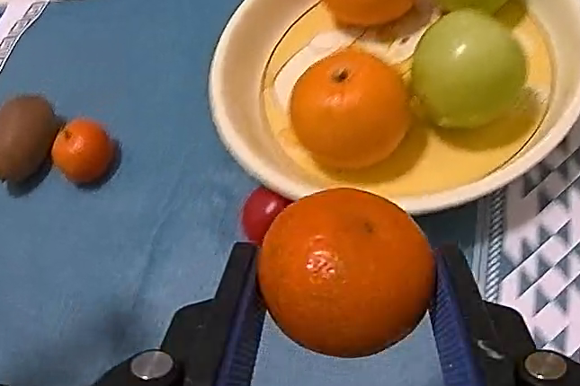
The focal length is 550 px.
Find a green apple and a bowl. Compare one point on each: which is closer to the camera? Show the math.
Green apple: at (468, 65), depth ≈ 23.5 cm
Bowl: at (548, 21), depth ≈ 28.6 cm
Comparison: 23.5 < 28.6
Closer: green apple
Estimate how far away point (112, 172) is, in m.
0.312
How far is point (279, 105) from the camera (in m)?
0.304
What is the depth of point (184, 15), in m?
0.390
